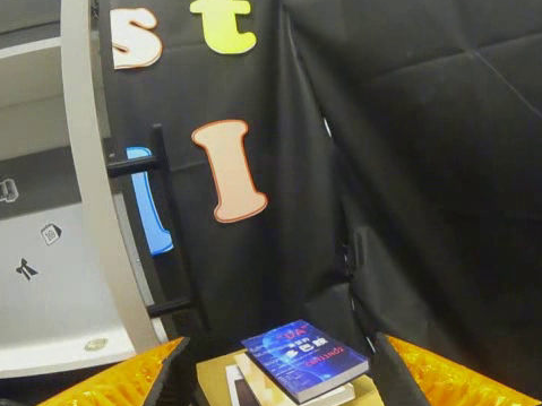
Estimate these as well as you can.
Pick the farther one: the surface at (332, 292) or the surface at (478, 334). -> The surface at (332, 292)
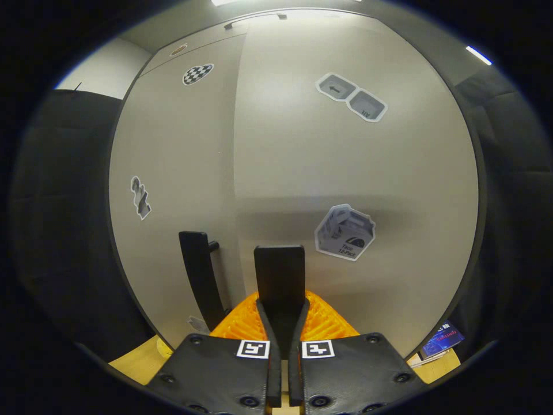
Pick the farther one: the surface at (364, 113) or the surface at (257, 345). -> The surface at (364, 113)
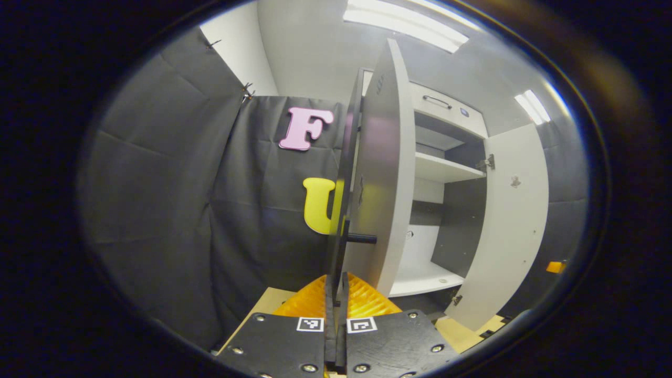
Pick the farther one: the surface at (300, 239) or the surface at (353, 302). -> The surface at (300, 239)
